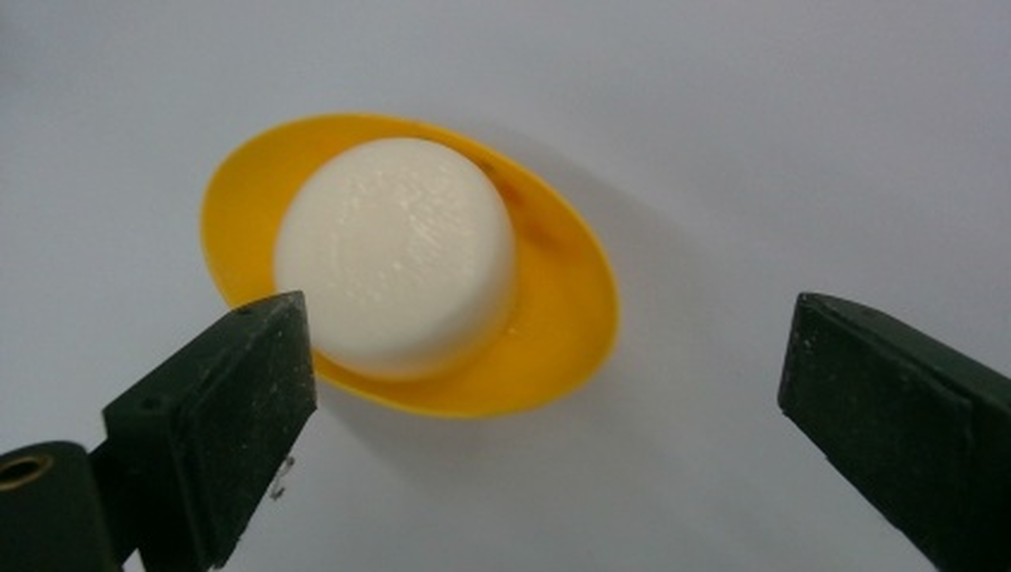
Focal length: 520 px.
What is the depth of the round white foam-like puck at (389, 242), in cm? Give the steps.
Real size ≈ 7.5 cm
Edges: (337, 159), (463, 361)
Size in the image = sqrt((463 - 337)^2 + (361 - 159)^2) = 238 px
Depth = focal length * real size / size in the image = 520 * 7.5 / 238 = 16.4 cm
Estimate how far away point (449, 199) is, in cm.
15.4
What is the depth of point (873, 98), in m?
0.185
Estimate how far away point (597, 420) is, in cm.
16.9
